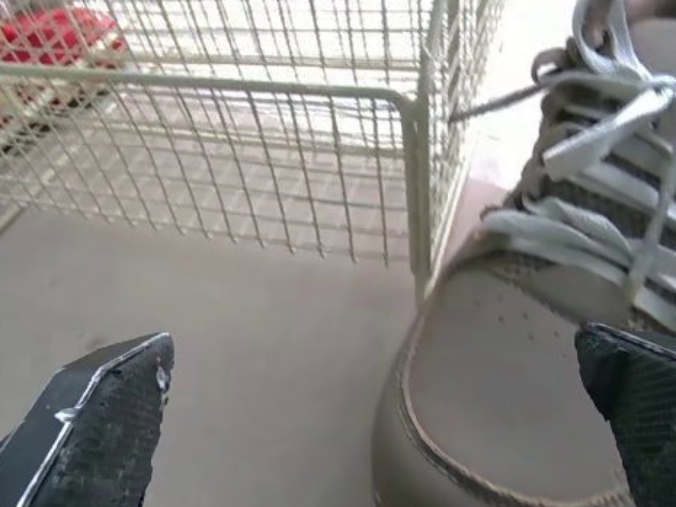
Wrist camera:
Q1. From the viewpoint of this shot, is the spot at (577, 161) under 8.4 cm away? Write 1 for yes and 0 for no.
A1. 0

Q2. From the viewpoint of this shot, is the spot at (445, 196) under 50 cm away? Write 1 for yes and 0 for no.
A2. 1

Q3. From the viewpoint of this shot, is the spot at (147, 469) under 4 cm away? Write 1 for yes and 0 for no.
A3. 0

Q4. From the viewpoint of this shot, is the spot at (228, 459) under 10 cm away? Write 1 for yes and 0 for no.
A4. 0

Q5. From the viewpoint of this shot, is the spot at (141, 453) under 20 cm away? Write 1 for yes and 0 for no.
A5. 1

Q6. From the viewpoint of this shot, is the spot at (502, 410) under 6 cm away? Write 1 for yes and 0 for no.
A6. 0

